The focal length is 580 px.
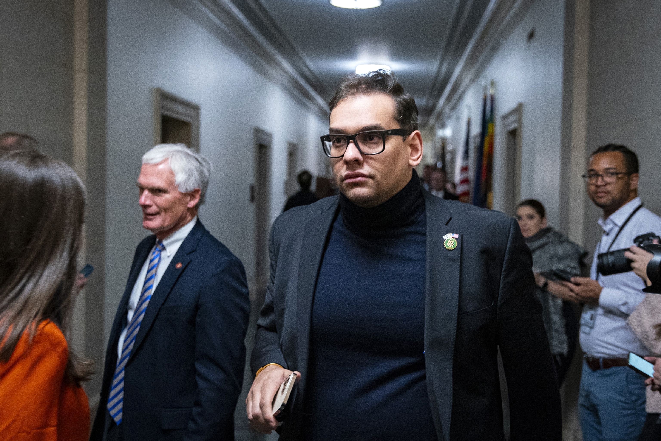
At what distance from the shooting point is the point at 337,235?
1683mm

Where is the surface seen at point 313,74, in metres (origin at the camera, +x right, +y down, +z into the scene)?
(-0.33, -2.93, 11.72)

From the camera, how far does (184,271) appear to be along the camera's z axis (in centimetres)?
209

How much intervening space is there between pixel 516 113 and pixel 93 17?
4.41 metres

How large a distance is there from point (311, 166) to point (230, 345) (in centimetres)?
1344

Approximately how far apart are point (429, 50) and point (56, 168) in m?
8.72

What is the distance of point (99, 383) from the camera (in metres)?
4.20

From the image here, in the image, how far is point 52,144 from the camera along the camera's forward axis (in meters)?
3.66

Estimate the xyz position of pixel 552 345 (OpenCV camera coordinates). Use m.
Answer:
(1.40, 0.79, 3.69)

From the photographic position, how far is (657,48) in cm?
296

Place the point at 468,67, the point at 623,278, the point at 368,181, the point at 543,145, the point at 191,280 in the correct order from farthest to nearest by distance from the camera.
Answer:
the point at 468,67, the point at 543,145, the point at 623,278, the point at 191,280, the point at 368,181

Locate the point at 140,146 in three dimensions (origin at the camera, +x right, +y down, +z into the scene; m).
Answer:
(-1.63, -0.63, 5.00)

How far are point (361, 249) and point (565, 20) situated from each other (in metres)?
3.60

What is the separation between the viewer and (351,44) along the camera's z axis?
8914 mm

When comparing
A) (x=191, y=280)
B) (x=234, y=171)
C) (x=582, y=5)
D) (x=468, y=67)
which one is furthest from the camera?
(x=468, y=67)

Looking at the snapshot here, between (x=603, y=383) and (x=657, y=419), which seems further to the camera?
(x=603, y=383)

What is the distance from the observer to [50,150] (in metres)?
3.64

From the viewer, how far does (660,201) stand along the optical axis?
9.55ft

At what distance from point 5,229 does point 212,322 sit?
0.85m

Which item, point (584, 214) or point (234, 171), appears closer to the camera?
point (584, 214)

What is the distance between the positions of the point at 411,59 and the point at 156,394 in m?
9.00

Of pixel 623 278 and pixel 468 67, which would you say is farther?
pixel 468 67

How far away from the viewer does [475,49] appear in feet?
29.0
